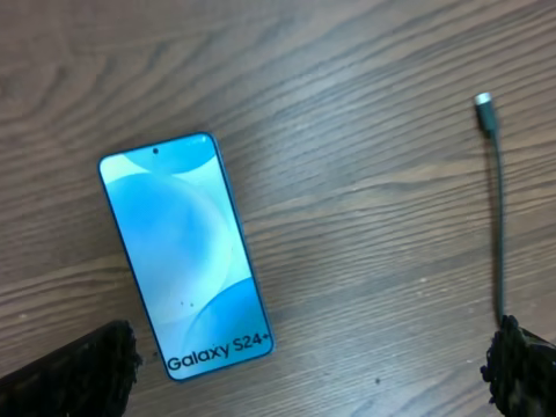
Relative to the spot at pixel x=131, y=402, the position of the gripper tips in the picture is higher.
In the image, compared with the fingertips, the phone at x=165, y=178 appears higher.
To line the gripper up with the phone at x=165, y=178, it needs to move 9.7 centimetres left.
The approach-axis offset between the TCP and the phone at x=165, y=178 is 15.1 centimetres.
